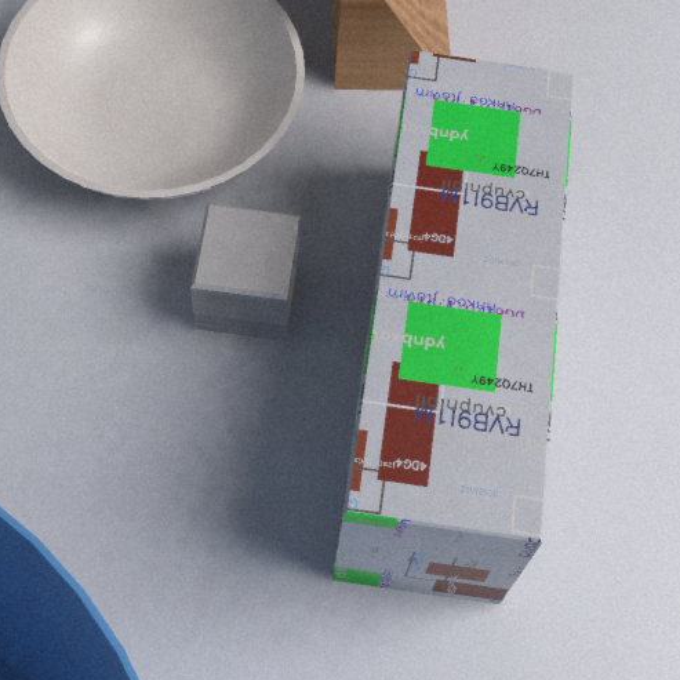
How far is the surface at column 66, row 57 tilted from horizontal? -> 39°
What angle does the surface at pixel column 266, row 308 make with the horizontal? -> 90°
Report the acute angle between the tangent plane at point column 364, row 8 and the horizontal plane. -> 90°
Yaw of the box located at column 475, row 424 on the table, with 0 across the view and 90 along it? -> 82°
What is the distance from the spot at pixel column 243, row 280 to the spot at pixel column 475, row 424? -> 4 in
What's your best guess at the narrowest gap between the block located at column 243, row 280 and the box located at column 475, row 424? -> 1 in
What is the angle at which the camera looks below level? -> 64°
